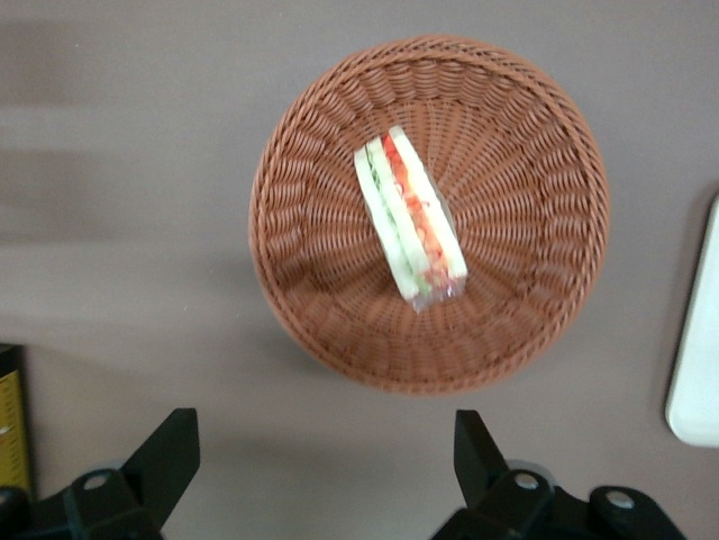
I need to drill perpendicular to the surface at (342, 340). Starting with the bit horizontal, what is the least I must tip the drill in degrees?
~29°
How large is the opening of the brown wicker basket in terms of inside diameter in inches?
~11in
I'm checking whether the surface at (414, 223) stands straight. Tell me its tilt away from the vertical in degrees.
~46°
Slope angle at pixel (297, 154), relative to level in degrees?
~62°
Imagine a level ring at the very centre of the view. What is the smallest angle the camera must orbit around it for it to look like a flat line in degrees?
~78°
